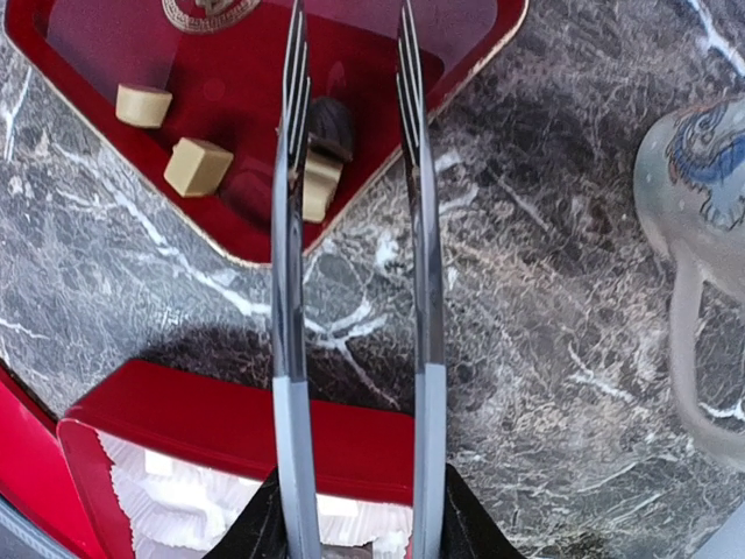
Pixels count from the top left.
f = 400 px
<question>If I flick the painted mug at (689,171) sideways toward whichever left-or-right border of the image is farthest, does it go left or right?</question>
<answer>left</answer>
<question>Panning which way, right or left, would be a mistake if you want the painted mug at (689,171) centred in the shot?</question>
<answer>left</answer>
